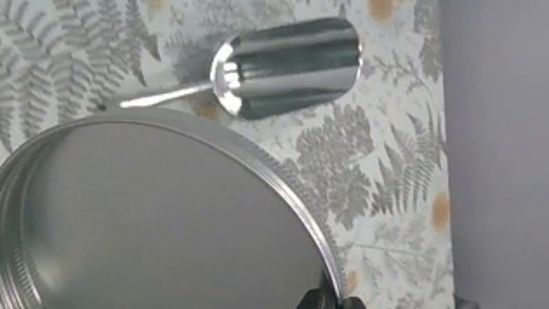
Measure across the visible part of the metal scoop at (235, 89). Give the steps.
True span ≈ 4.8 cm
Edge pixels: (226, 40), (240, 117)
Span in the image = √((240 − 226)² + (117 − 40)²) = 78 px
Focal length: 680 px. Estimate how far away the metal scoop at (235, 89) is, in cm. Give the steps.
Distance from the camera = focal length × true span / span in the image = 680 × 4.8 / 78 = 41.8 cm
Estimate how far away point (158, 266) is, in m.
0.145
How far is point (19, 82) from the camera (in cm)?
33.8
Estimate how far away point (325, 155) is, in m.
0.553
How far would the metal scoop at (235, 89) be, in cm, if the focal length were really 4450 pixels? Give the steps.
Distance from the camera = focal length × true span / span in the image = 4450 × 4.8 / 78 = 273.8 cm
